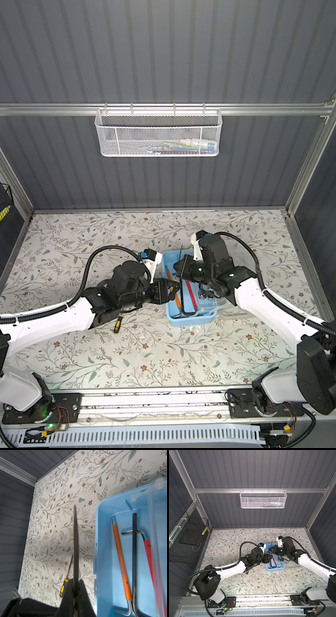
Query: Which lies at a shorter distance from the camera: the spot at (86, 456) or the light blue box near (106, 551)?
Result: the light blue box near (106, 551)
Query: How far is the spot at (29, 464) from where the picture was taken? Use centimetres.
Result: 55.0 cm
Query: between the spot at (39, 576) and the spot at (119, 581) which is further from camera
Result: the spot at (39, 576)
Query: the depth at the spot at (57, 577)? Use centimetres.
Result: 36.9 cm
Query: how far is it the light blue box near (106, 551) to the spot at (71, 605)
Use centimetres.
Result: 18.2 cm
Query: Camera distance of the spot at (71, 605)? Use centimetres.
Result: 6.2 cm
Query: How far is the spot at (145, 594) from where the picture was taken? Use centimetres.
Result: 19.9 cm
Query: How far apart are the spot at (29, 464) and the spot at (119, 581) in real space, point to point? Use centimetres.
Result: 73.4 cm
